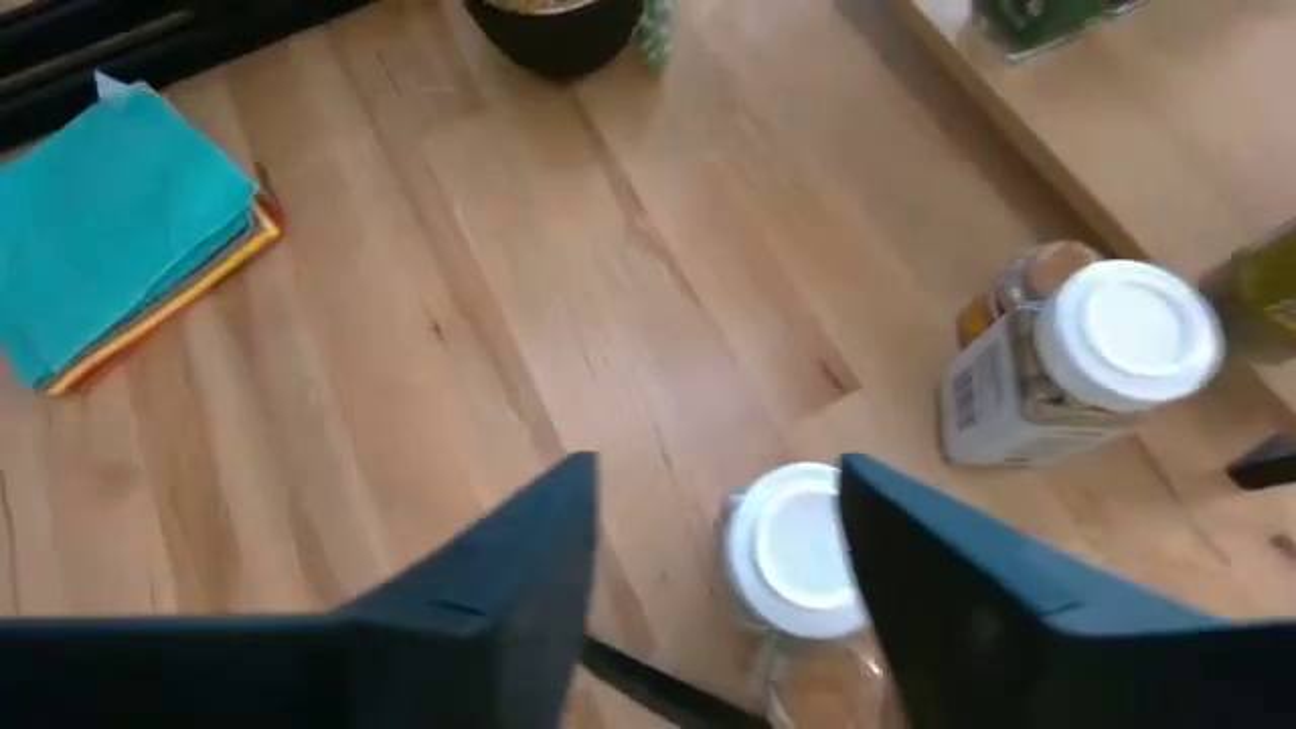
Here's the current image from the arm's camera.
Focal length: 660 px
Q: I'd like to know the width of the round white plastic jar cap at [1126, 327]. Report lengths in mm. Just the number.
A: 44
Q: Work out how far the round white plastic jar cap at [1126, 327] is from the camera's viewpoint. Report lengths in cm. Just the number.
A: 18.7
